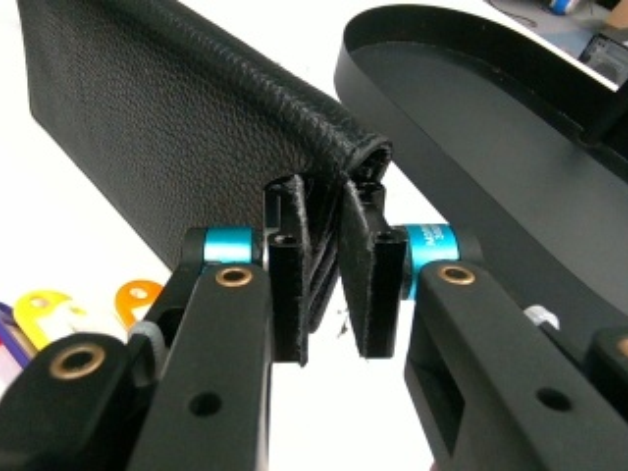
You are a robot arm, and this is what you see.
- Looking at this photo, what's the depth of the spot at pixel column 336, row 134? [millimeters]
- Looks like 90 mm.
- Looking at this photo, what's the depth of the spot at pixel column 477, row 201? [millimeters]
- Looks like 200 mm.
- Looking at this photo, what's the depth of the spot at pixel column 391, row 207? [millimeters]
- Looks like 216 mm.
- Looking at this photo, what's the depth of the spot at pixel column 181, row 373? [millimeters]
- Looks like 50 mm.
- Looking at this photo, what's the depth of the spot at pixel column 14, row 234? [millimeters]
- Looks like 168 mm.
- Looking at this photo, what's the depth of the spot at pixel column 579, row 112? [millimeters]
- Looks like 296 mm.
